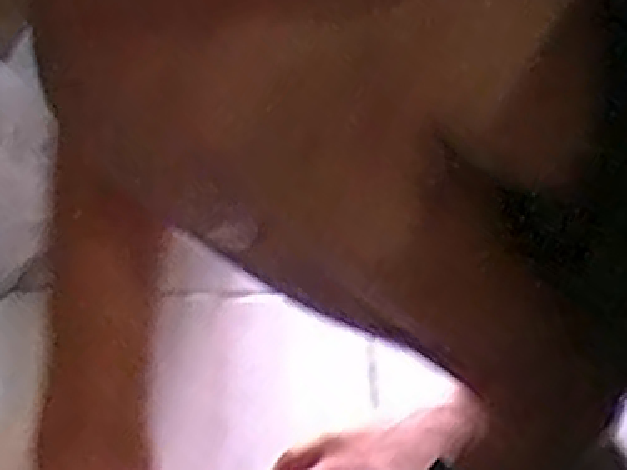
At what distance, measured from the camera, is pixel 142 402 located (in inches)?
16.07

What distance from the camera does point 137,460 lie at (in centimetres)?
39.1

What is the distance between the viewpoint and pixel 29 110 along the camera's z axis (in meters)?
0.616

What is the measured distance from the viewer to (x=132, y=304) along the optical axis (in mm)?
410

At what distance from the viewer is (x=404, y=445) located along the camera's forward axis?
0.549 meters

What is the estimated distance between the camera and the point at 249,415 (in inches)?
24.72

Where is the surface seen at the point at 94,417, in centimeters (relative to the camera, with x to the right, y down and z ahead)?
(-8.7, 7.3, 39.3)

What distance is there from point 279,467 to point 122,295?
0.209 m

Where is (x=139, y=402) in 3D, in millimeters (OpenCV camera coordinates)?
(-71, 69, 407)

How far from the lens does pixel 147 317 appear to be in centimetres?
41.6

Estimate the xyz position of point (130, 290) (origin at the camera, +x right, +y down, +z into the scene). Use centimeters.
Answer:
(-7.6, 2.3, 40.9)

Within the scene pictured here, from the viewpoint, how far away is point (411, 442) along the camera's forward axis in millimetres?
550

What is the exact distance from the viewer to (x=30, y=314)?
64.4cm

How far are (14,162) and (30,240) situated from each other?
5.9 cm

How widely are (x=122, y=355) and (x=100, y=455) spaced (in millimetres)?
42
